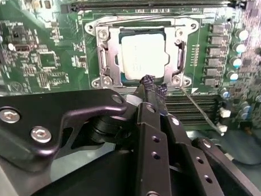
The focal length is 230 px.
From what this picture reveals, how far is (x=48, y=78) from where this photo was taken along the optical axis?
231mm

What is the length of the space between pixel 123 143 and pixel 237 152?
0.170 metres

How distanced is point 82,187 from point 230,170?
71 millimetres

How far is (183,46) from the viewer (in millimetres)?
211

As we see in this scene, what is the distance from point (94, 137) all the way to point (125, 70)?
0.121m

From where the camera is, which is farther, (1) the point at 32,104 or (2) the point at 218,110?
(2) the point at 218,110

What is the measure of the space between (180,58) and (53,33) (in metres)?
0.121

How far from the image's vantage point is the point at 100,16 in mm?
201

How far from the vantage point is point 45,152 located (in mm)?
66

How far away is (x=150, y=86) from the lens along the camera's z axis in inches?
6.01

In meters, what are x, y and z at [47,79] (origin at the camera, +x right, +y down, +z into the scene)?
(-0.085, -0.019, 0.232)

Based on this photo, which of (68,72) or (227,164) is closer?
(227,164)

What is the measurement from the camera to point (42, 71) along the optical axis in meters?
0.228

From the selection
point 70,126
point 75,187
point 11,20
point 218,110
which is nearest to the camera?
point 75,187

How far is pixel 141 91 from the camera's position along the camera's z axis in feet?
0.489

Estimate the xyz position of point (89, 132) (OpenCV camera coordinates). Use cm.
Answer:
(-2.0, 1.6, 10.7)

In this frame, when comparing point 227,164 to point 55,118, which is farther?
point 227,164

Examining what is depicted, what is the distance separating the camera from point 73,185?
0.207 feet

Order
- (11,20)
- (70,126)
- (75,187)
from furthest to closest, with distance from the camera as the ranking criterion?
(11,20), (70,126), (75,187)

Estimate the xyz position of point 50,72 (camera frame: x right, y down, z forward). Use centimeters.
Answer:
(-8.1, -2.5, 22.9)

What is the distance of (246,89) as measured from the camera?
237 mm
